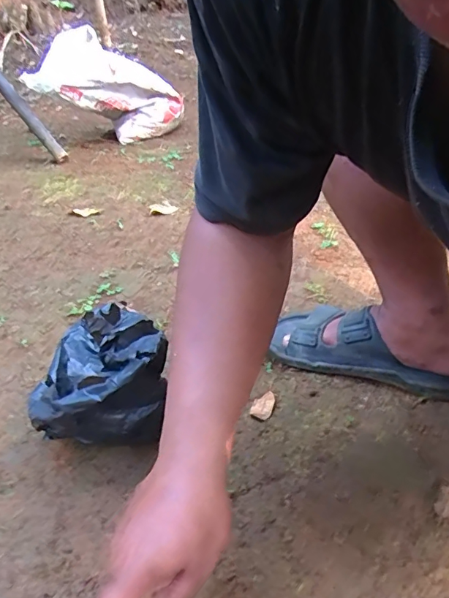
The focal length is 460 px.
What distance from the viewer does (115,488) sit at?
0.531 metres

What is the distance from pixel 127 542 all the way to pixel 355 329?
0.400 m

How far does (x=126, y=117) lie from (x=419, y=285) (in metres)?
1.468

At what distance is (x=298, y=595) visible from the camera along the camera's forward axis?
0.416 m

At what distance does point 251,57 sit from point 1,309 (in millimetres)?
757

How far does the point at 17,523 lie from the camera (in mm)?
494

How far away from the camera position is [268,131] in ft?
0.980

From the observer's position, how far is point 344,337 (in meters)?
0.615

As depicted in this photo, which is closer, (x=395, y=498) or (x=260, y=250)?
(x=260, y=250)

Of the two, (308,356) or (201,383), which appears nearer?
(201,383)

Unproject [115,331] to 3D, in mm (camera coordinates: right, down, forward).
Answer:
(-126, 38, 533)

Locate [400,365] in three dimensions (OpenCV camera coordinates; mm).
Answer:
(230, 88, 602)

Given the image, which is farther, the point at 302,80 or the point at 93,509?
the point at 93,509

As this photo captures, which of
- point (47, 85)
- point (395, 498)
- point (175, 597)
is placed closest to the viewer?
point (175, 597)

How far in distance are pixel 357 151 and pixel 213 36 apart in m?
0.110

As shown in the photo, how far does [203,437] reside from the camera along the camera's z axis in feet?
1.150

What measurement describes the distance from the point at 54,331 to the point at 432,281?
0.608 meters

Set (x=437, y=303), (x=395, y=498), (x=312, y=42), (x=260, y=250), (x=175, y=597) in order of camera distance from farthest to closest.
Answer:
(x=437, y=303), (x=395, y=498), (x=260, y=250), (x=175, y=597), (x=312, y=42)

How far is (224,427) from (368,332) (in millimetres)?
319

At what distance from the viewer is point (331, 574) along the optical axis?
42.8cm

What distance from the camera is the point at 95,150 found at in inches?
66.32

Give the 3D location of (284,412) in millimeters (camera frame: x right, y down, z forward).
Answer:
(78, 148, 600)

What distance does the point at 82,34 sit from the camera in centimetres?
163.2
